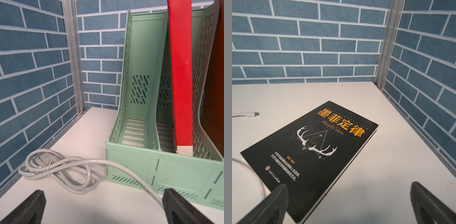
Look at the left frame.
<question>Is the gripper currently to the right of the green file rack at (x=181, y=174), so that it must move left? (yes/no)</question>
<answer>no</answer>
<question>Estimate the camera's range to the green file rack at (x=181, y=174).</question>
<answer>0.186 m</answer>
